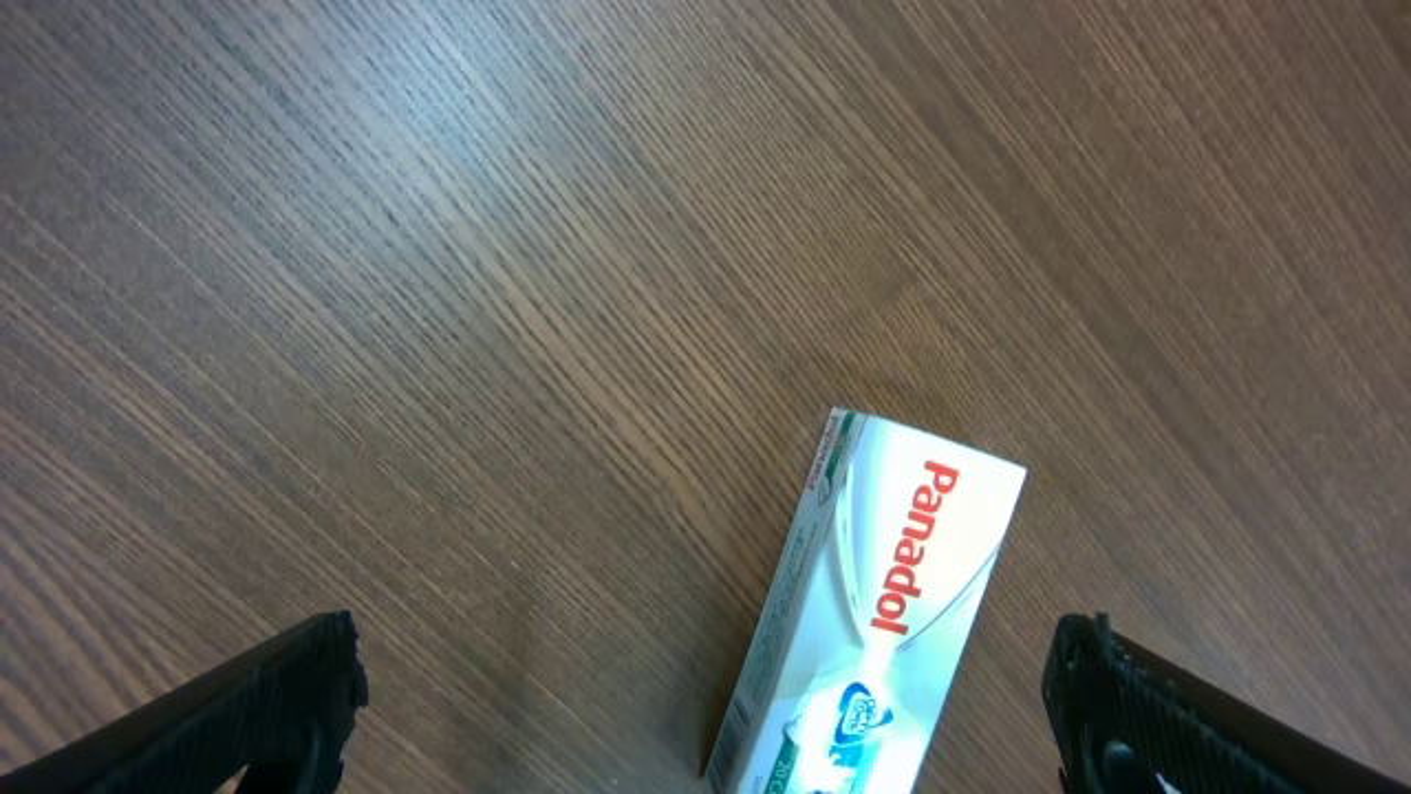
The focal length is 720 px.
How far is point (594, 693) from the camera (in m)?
0.203
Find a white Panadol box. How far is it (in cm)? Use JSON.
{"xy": [909, 495], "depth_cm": 19.0}
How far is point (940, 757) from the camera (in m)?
0.225
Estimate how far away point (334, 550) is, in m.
0.187
